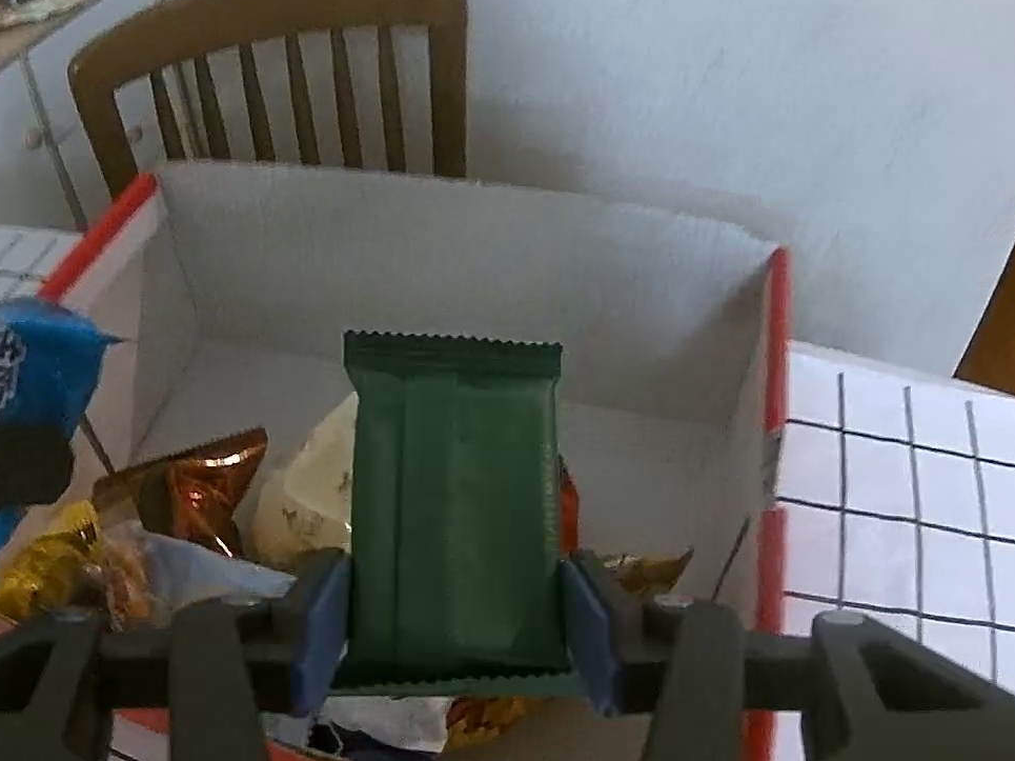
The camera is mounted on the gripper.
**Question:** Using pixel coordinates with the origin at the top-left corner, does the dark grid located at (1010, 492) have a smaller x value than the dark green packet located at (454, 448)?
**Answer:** no

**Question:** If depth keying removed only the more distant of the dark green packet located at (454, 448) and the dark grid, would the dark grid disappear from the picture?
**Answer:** yes

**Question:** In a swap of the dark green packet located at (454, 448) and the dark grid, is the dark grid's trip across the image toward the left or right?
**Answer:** left

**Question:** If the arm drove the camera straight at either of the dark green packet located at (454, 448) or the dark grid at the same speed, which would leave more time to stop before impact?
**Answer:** the dark grid

